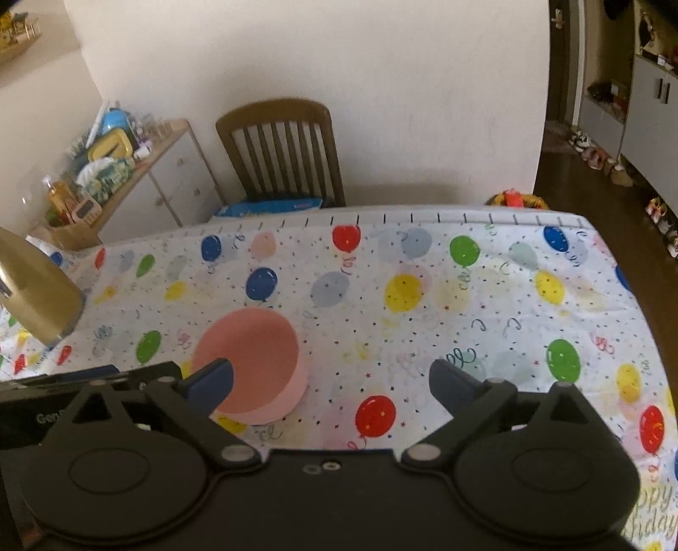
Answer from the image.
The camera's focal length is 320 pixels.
Pixel (x=100, y=333) and pixel (x=269, y=145): which one is nearer to the camera? Reply in plain English.

Checking pixel (x=100, y=333) against pixel (x=269, y=145), the one with less depth is pixel (x=100, y=333).

For this image, is the camera closer to pixel (x=589, y=260) or not, when compared with pixel (x=254, y=162)? Return a boolean.

True

At what distance from the camera does pixel (x=485, y=346) appear? Round it. Reply in plain English.

The range from the camera to pixel (x=485, y=346) is 29 cm.

For this image, determine the depth of pixel (x=259, y=335). Round it. Reply in plain English.

Pixel (x=259, y=335) has a depth from the camera of 30 cm.

Pixel (x=544, y=90) — depth? Round it. Reply in plain English.

The range from the camera to pixel (x=544, y=90) is 73 cm.

How much distance lies between pixel (x=100, y=333) and pixel (x=485, y=346), point to point? Round it. Reply in plain English.

The straight-line distance between pixel (x=100, y=333) and pixel (x=485, y=346) is 55 cm.

